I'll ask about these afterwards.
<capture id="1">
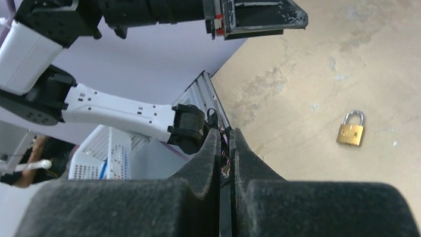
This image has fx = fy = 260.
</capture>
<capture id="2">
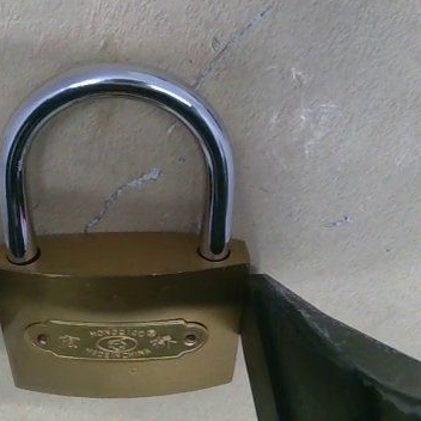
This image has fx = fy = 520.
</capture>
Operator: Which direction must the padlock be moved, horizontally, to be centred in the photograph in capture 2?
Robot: right
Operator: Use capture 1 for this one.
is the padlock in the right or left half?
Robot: right
